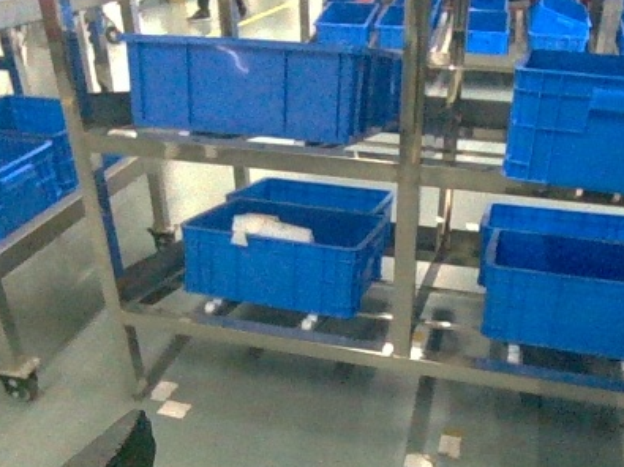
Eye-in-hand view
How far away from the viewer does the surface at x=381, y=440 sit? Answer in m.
1.42 m
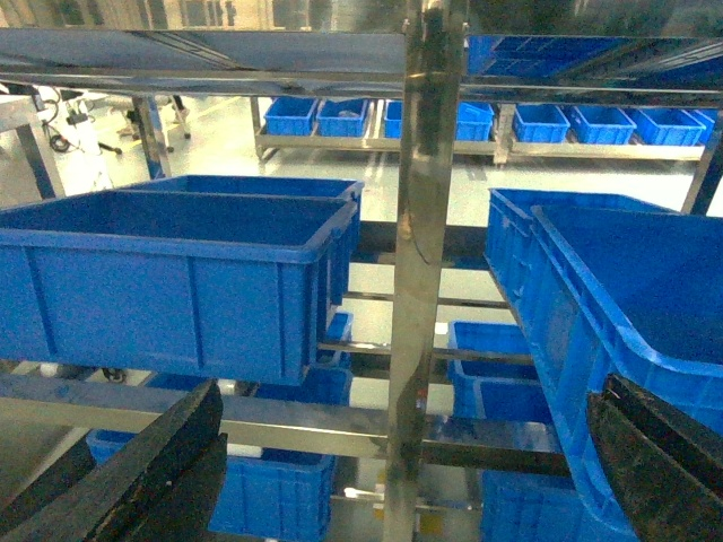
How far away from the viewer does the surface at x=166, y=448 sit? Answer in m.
0.08 m
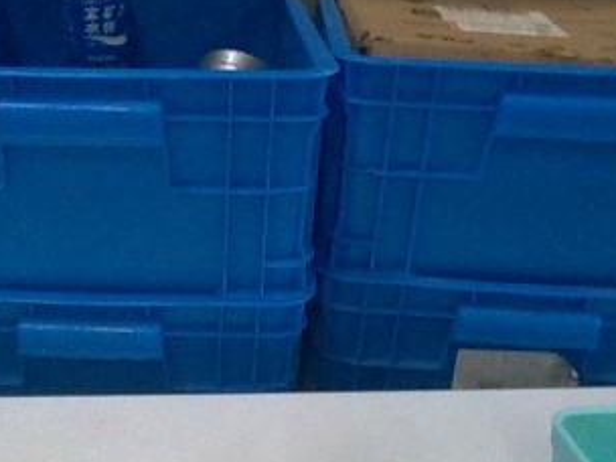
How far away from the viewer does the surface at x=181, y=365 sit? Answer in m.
0.60 m
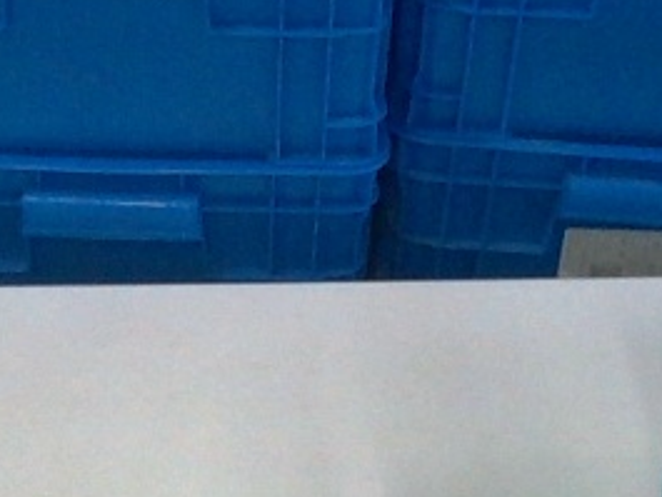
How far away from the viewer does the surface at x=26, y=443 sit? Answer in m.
0.45 m
